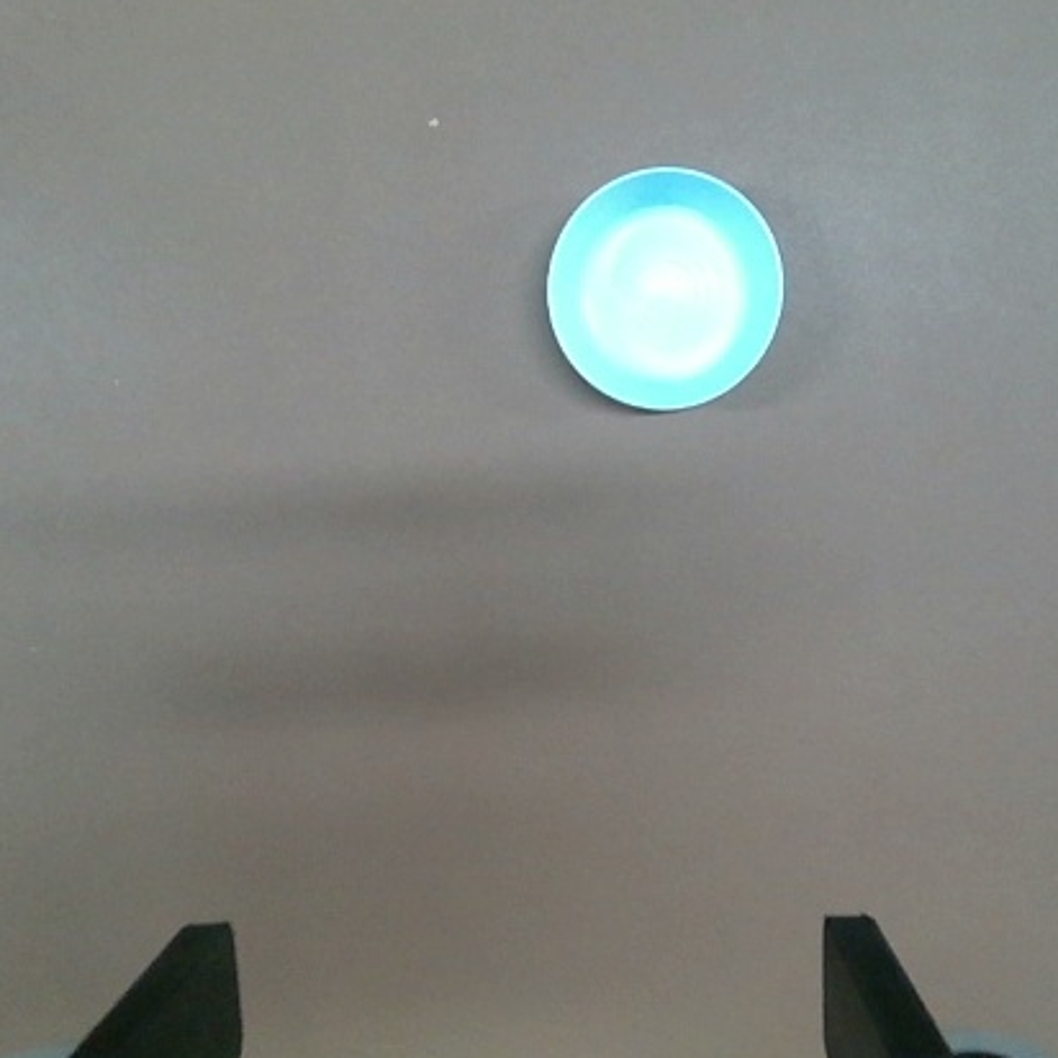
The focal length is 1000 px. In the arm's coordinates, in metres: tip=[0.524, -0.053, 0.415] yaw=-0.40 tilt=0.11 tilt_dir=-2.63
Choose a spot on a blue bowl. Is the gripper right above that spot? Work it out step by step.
Blue bowl: at (666, 288)
Where the gripper would land: (621, 526)
Error right in the image ~ 0.025 m
Error up in the image ~ 0.132 m
Image right, in the arm's axes = (cos(yaw), sin(yaw)) = (cos(-0.40), sin(-0.40)) = (0.921, -0.389)
Image up, in the arm's axes = (-sin(yaw), cos(yaw)) = (0.389, 0.921)
Move = error right * image right + error up * image up = 0.025 * (0.921, -0.389) + 0.132 * (0.389, 0.921) = (0.074, 0.112) m
Target = tip + move = (0.524, -0.053) + (0.074, 0.112) = (0.598, 0.059) m
Distance to move = sqrt(0.074**2 + 0.112**2) = 0.134 m
Lined up (within 0.02 m)? 0.134 >= 0.02, so no
